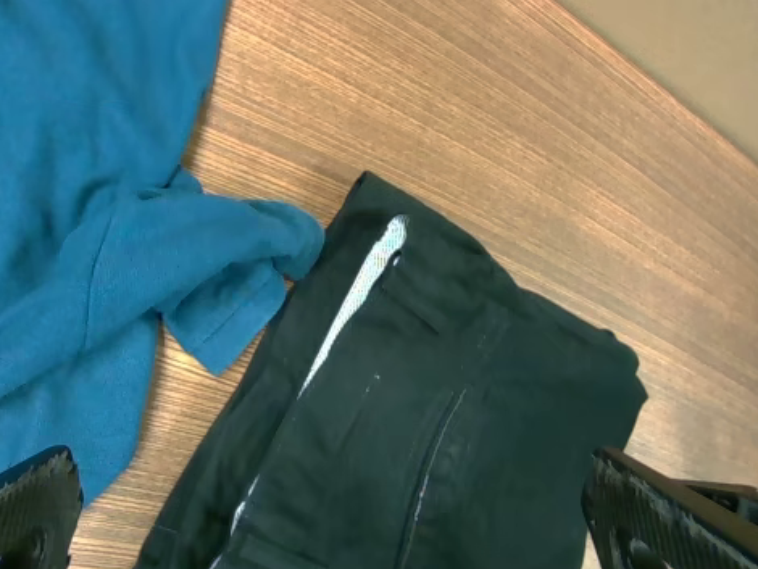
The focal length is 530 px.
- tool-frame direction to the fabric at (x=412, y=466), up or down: Down.
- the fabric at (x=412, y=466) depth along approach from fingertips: 0.179 m.
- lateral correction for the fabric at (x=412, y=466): Right.
